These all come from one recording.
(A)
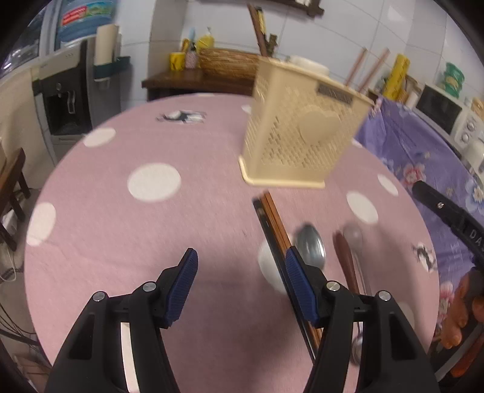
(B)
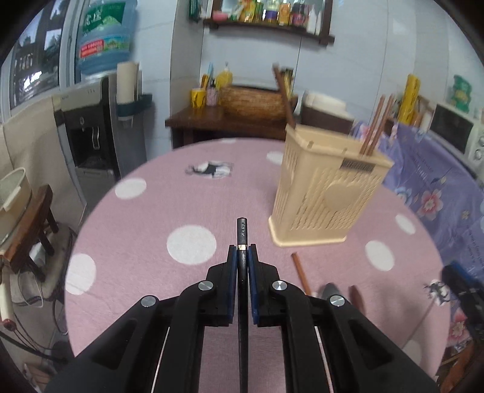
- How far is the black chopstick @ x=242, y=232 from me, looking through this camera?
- 13.4 cm
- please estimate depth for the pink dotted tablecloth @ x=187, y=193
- 33.4 cm
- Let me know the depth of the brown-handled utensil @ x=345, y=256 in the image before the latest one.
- 18.3 cm
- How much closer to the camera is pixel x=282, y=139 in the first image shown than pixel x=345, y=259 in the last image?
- 5.3 cm
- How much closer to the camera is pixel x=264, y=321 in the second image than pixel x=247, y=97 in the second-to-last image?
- 45.8 cm
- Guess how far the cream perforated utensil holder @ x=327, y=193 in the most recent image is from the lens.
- 20.1 cm
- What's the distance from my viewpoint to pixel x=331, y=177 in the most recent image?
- 18.6 cm
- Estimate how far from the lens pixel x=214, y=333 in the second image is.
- 16.0 cm
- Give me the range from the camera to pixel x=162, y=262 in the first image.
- 15.2 cm
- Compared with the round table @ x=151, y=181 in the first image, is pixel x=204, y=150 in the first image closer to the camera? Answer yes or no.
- no
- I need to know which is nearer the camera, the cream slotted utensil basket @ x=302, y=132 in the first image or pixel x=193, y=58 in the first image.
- the cream slotted utensil basket @ x=302, y=132 in the first image
